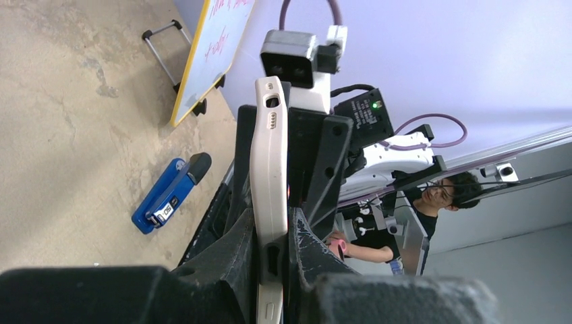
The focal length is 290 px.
Depth reading at the spot at (164,129)? Answer in millimeters. Tell me briefly.
The spot at (164,129) sits about 485 millimeters away.

I need to know which is nearer the camera, the spot at (225,280) or the spot at (130,217). Tell me briefly.
The spot at (225,280) is closer.

depth of the spot at (299,166)
Answer in millimeters. Tell me briefly.
The camera is 248 millimeters from the spot at (299,166).

